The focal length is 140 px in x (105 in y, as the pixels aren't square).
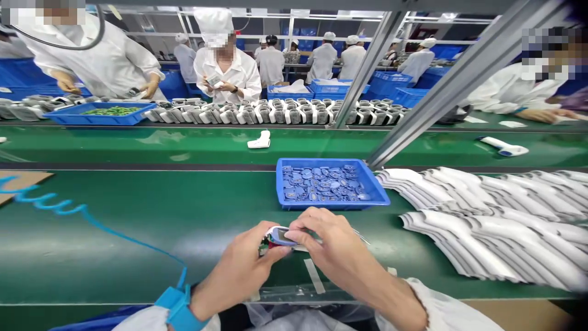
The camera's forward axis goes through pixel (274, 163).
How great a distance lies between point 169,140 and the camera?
4.232 ft

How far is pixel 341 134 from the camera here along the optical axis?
77.0 centimetres

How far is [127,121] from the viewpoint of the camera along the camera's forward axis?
2.195ft

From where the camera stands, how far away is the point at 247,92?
104.1 cm

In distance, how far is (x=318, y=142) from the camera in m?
0.879

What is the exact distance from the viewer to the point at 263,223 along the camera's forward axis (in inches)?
9.15

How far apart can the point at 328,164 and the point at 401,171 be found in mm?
191

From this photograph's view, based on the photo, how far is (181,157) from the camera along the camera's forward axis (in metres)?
1.398

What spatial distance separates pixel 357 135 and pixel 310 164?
55.1 cm

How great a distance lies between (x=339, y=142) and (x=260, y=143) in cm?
50.3

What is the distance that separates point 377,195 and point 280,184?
0.774 feet

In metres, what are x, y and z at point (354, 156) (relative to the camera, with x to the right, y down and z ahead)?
(0.507, -0.060, 0.908)

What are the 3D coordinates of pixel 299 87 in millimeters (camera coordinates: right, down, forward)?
(299, -1228, 1736)

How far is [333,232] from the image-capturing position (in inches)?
6.84

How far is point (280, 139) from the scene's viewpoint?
85.7cm

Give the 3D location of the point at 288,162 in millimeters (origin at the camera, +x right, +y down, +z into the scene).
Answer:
(41, -2, 430)
